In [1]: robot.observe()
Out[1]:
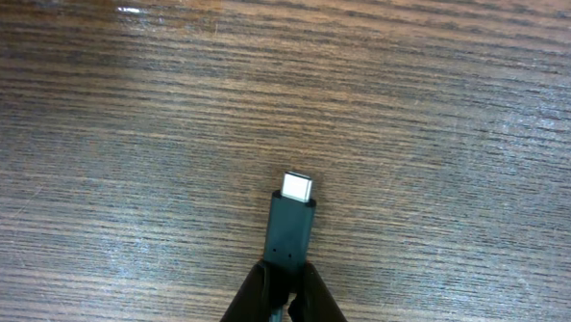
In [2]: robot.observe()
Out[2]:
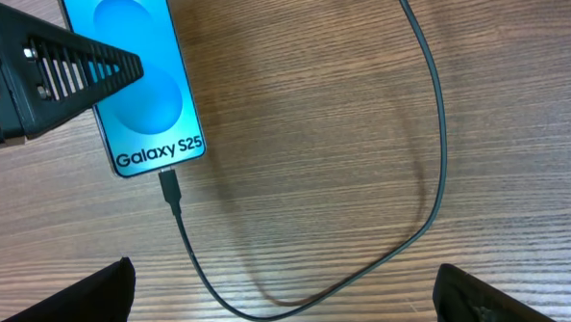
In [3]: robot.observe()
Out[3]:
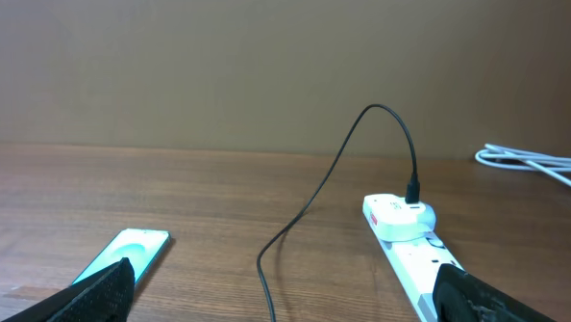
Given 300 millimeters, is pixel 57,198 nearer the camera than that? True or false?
false
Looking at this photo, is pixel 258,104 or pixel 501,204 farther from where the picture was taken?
pixel 258,104
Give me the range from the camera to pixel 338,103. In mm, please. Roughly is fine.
593 millimeters
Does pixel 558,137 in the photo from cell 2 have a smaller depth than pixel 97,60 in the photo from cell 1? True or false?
false
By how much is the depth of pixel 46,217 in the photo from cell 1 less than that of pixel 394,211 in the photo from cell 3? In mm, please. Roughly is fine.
260 millimeters
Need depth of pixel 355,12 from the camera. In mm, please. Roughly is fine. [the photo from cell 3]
522 millimeters
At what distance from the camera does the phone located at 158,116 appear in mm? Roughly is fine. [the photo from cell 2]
215 millimeters
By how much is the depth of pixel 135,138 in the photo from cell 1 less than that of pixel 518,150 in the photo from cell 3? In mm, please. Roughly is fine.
512 millimeters
